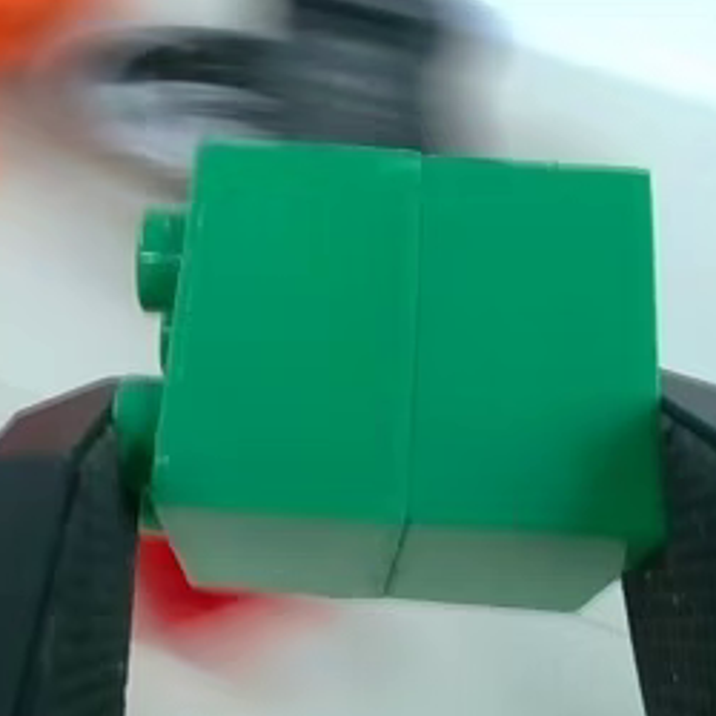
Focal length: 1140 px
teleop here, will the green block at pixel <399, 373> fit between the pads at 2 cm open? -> no
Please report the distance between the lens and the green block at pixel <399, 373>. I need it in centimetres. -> 9.1 cm
